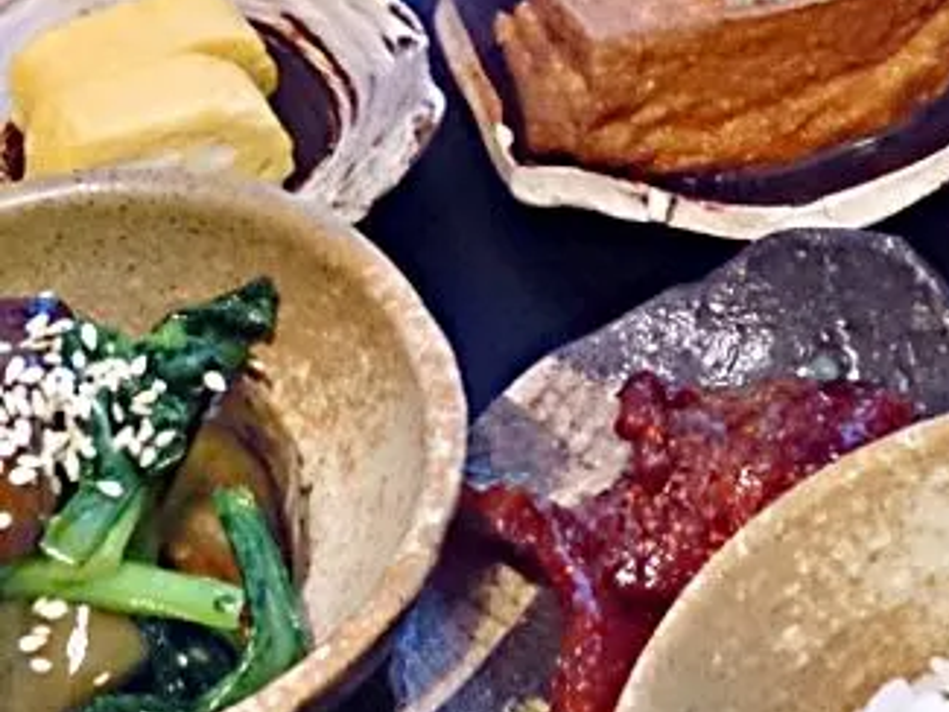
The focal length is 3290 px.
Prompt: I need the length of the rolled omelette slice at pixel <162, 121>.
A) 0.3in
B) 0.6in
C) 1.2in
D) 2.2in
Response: D)

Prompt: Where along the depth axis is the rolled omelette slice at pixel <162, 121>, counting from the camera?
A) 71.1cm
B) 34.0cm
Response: A)

